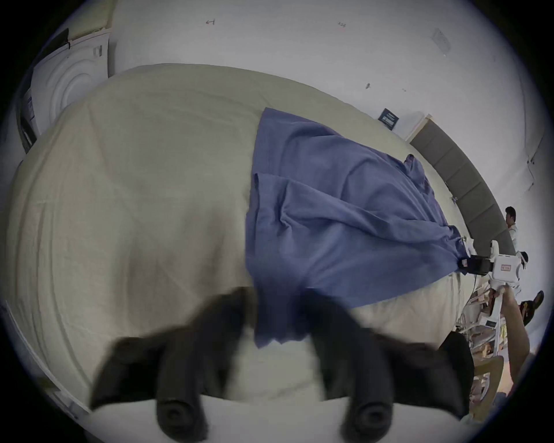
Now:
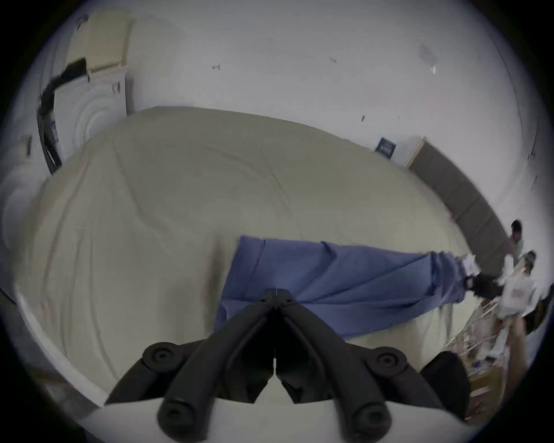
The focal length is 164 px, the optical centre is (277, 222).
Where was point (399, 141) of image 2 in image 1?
[402, 115]
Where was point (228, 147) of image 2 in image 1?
[224, 94]
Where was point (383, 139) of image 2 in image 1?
[386, 110]
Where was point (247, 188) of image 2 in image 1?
[250, 134]
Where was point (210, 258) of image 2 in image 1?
[204, 225]
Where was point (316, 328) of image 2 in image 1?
on the gripper
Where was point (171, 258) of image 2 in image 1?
[146, 228]
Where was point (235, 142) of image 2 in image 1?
[232, 91]
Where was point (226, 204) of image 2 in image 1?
[224, 151]
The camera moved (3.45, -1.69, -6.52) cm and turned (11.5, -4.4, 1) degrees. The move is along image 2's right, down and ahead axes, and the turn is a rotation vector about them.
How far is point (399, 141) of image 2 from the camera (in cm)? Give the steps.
Match in image 1: (402, 115)
Lens distortion: too large to triangulate
Depth ≈ 96.3 cm
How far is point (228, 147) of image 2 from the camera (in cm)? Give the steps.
Match in image 1: (224, 94)
Lens distortion: too large to triangulate
Depth ≈ 40.6 cm
